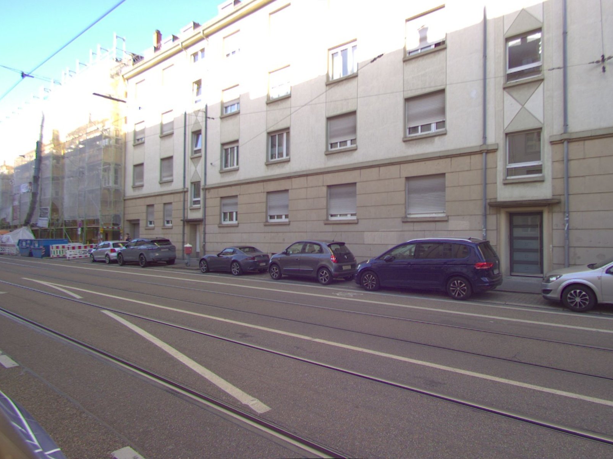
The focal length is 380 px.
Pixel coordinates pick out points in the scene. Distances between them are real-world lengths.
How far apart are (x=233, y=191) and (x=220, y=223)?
2.25 m

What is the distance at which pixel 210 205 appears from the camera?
24.3m

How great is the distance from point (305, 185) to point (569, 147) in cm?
1117

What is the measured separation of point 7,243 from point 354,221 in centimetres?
3709

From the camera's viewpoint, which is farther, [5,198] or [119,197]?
[5,198]

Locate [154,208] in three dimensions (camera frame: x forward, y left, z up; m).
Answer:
(28.78, 11.19, 1.49)

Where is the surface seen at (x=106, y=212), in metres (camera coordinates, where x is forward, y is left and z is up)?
(34.20, 17.40, 1.43)

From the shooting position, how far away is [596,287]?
813 centimetres

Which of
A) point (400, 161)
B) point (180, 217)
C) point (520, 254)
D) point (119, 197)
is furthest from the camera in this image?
point (119, 197)

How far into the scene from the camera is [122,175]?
31750 mm

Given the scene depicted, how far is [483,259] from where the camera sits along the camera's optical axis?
32.2ft

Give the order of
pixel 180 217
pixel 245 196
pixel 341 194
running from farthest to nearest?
pixel 180 217, pixel 245 196, pixel 341 194

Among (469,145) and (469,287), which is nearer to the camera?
(469,287)

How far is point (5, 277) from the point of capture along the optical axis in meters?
15.5

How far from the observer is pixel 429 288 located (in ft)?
34.9

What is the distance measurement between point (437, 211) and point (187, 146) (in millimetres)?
17989

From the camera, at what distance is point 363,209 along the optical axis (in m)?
16.8

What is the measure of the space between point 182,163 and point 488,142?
65.4ft

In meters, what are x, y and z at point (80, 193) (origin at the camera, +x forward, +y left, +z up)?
(33.30, 19.09, 2.99)

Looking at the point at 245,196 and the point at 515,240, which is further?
the point at 245,196

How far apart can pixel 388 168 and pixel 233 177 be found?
1033 cm

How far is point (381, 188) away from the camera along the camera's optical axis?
16.2 meters

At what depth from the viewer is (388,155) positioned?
1603 centimetres
